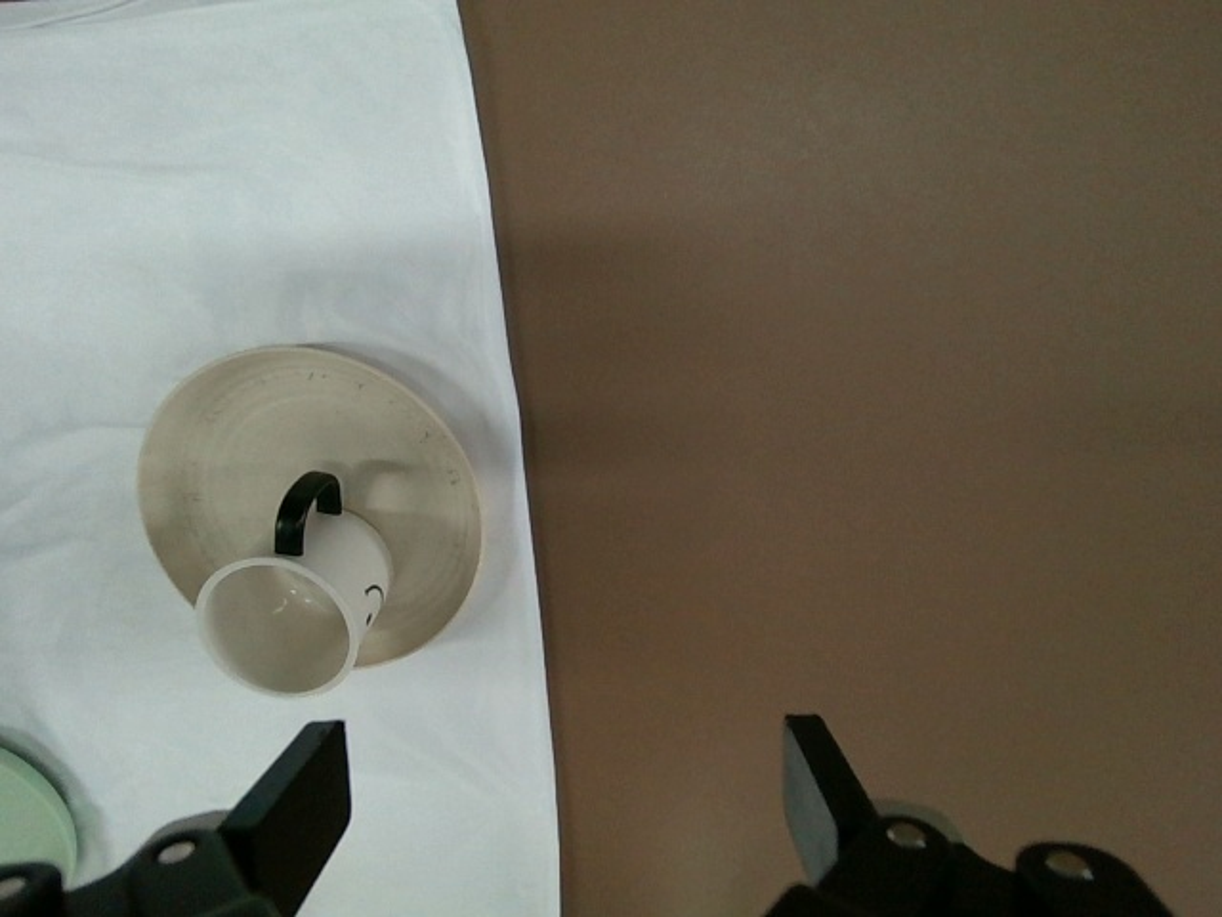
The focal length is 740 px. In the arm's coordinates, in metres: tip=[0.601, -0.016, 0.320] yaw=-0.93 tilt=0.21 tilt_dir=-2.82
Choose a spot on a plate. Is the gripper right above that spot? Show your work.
Plate: pixel (270, 415)
Where the gripper would land: (627, 396)
Error right in the picture: about -0.231 m
Error up in the picture: about -0.012 m
Picture right, in the arm's axes = (cos(yaw), sin(yaw)) = (cos(-0.93), sin(-0.93)) = (0.598, -0.802)
Picture up, in the arm's axes = (-sin(yaw), cos(yaw)) = (0.802, 0.598)
Move = error right * picture right + error up * picture up = -0.231 * (0.598, -0.802) + (-0.012) * (0.802, 0.598) = (-0.148, 0.178) m
Goal = tip + move = (0.601, -0.016) + (-0.148, 0.178) = (0.453, 0.162) m
Length of the move = sqrt((-0.148)^2 + 0.178^2) = 0.231 m
Lined up (within 0.02 m)? 0.231 >= 0.02, so no
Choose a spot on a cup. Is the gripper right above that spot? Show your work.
Cup: pixel (287, 616)
Where the gripper would land: (627, 396)
Error right in the picture: about -0.232 m
Error up in the picture: about -0.149 m
Picture right, in the arm's axes = (cos(yaw), sin(yaw)) = (cos(-0.93), sin(-0.93)) = (0.598, -0.802)
Picture up, in the arm's axes = (-sin(yaw), cos(yaw)) = (0.802, 0.598)
Move = error right * picture right + error up * picture up = -0.232 * (0.598, -0.802) + (-0.149) * (0.802, 0.598) = (-0.258, 0.097) m
Goal = tip + move = (0.601, -0.016) + (-0.258, 0.097) = (0.343, 0.081) m
Length of the move = sqrt((-0.258)^2 + 0.097^2) = 0.276 m
Lined up (within 0.02 m)? 0.276 >= 0.02, so no
